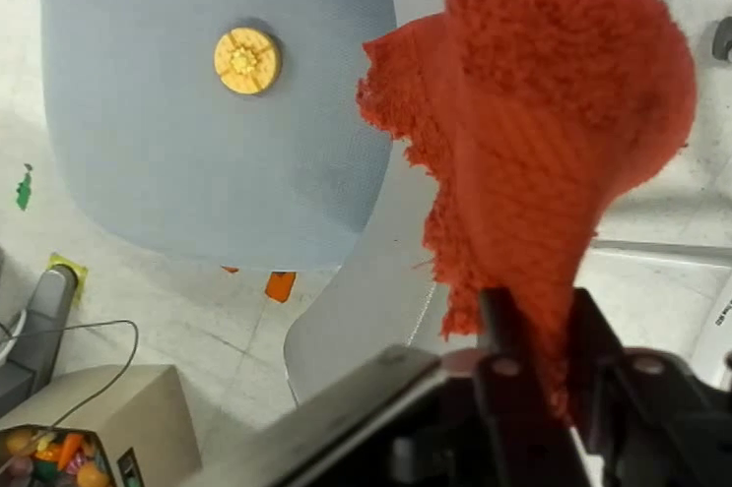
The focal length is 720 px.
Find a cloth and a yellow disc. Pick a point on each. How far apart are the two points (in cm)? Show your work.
Cloth: pixel (532, 85), depth ≈ 14.1 cm
Yellow disc: pixel (247, 55), depth ≈ 80.9 cm
Offset in the image plane ≈ 28.9 cm
Depth offset = 80.9 - 14.1 = 66.8 cm
Distance = √(offset in the image plane² + depth offset²) = √(28.9² + 66.8²) = 72.8 cm
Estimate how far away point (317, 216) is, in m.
0.87
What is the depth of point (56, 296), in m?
1.47
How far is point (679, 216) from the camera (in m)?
1.25
